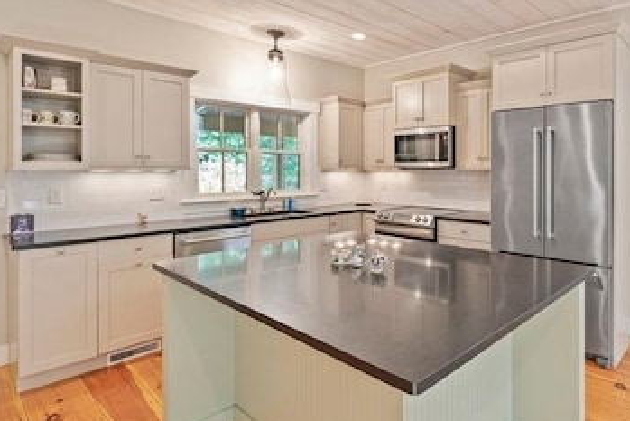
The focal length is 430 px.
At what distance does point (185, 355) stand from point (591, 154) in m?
2.73

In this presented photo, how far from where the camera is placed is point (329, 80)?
16.9ft

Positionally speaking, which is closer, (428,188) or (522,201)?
(522,201)

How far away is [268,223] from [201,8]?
6.38 feet

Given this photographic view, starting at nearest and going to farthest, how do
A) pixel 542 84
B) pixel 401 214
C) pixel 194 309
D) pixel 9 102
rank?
pixel 194 309, pixel 542 84, pixel 9 102, pixel 401 214

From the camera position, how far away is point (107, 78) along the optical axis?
141 inches

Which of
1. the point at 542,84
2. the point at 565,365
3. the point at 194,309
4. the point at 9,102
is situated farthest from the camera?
the point at 9,102

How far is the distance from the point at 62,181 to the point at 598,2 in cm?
438

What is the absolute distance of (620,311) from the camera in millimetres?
2693

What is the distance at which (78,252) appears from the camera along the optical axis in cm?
329

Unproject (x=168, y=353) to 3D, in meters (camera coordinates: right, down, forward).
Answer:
(-0.62, 0.64, 2.29)

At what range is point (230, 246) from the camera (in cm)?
396

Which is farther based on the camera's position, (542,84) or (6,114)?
(6,114)

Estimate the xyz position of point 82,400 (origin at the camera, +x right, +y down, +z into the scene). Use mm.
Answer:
(-1303, 1092, 3091)

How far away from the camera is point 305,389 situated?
1973 millimetres

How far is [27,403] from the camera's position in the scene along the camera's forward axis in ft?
10.2

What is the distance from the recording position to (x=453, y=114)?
3990 mm

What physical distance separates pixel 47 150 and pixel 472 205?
3.67 metres

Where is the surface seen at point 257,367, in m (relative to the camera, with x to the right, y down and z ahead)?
(-0.24, 0.75, 2.33)

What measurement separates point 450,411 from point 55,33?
12.2ft

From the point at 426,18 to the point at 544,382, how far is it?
9.81 feet

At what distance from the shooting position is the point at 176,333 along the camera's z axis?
2.31 metres

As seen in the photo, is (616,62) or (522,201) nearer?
(616,62)
